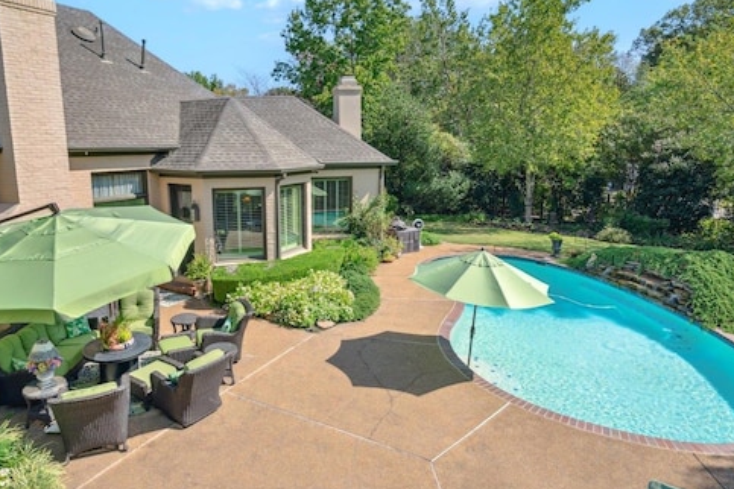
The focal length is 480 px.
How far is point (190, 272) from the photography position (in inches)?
536

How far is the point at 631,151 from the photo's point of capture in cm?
2546

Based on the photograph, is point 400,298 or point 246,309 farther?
point 400,298

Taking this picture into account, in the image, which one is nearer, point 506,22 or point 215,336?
point 215,336

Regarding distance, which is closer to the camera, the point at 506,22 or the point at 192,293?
the point at 192,293

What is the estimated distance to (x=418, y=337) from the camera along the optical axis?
1141 cm

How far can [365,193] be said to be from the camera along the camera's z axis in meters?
20.9

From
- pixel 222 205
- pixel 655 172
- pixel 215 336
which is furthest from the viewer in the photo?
pixel 655 172

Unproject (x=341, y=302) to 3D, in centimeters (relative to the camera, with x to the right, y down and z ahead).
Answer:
(-70, 149, 1258)

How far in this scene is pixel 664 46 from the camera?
2938cm

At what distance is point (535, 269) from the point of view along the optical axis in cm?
1854

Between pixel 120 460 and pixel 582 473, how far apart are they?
6352 mm

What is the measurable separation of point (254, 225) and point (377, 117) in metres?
16.2

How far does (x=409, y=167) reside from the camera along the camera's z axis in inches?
1107

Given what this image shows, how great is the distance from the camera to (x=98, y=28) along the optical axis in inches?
662

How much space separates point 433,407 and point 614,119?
76.9ft

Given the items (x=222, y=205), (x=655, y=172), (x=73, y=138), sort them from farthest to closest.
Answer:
(x=655, y=172)
(x=222, y=205)
(x=73, y=138)

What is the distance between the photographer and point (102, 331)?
808cm

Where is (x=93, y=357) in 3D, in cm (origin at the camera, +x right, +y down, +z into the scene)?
(-457, 188, 783)

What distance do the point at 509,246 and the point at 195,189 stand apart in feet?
45.9

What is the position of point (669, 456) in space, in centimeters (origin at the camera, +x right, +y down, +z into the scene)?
(428, 300, 749)

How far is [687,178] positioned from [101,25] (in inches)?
1016

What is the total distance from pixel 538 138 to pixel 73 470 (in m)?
24.6
